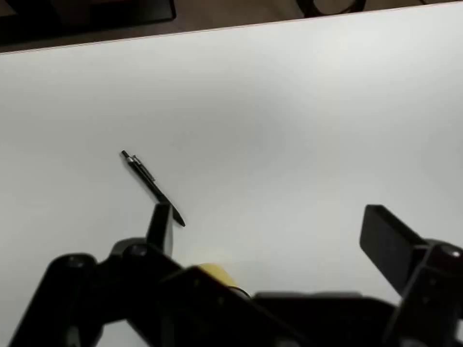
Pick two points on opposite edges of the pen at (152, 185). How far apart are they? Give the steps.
Actual size ≈ 13.6 cm
Edges: (124, 150), (184, 225)
Size in the image = √((184 - 124)² + (225 - 150)²) = 96 px
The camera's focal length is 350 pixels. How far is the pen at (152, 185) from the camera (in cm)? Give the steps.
Depth = focal length · actual size / size in the image = 350 · 13.6 / 96 = 49.6 cm
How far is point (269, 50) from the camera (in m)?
0.50
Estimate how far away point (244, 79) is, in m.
0.49
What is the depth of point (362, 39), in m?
0.53
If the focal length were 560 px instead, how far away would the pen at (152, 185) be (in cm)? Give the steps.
Depth = focal length · actual size / size in the image = 560 · 13.6 / 96 = 79.3 cm
